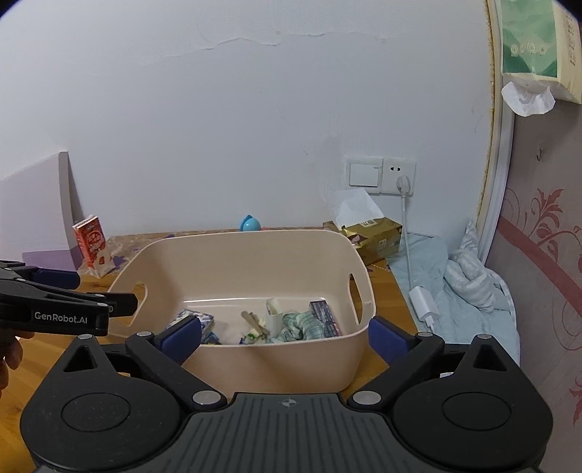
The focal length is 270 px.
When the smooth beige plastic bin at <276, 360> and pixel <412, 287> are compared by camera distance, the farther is pixel <412, 287>.
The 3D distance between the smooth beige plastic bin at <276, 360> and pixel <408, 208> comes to 0.556 metres.
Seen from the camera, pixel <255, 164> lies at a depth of 0.597 metres.
